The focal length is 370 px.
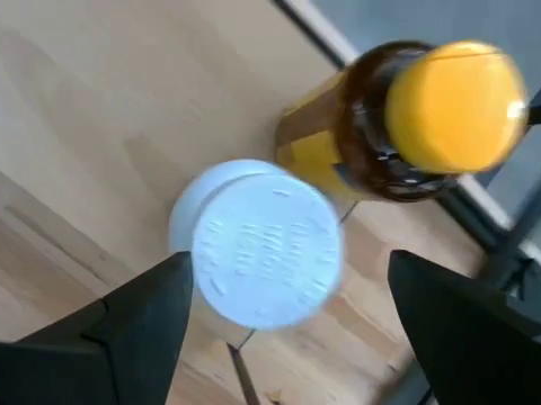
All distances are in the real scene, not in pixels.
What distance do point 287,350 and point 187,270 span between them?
0.223 meters

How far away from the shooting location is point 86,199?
22.1 cm

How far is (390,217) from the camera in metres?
0.304

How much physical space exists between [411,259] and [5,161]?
227 millimetres

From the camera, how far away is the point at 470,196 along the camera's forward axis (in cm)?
32.5

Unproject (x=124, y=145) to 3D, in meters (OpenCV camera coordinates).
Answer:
(-0.091, -0.035, 0.224)

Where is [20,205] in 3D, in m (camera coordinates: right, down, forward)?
(-0.175, 0.002, 0.250)

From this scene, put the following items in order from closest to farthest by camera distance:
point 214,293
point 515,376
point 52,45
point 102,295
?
point 515,376 < point 214,293 < point 52,45 < point 102,295

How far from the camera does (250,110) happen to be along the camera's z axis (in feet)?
0.786

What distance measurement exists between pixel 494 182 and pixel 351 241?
0.484 feet

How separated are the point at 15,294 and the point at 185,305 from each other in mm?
224

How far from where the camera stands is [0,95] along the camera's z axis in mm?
207

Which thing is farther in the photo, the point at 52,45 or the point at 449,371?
the point at 52,45

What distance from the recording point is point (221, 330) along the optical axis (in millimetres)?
282

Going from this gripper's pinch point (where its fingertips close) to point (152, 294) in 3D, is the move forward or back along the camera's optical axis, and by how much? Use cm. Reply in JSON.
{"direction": "back", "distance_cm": 3.4}

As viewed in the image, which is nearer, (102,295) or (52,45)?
(52,45)

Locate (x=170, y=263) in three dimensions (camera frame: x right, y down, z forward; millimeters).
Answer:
(-26, 16, 95)

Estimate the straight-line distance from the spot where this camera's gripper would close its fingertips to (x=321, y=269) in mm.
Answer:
20

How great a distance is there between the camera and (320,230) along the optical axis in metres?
0.126

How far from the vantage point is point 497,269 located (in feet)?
1.044

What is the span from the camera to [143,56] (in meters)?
0.224

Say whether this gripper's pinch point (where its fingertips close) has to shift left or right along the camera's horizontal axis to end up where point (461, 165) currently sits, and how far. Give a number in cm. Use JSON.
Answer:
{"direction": "right", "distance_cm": 6.1}

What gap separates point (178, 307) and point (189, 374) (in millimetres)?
218

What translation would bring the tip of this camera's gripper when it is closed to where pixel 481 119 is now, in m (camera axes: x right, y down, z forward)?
(0.068, -0.048, 0.022)

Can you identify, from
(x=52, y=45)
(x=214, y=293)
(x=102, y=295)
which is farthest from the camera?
(x=102, y=295)

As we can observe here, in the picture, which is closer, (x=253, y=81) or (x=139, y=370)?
(x=139, y=370)

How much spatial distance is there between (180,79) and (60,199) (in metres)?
0.104
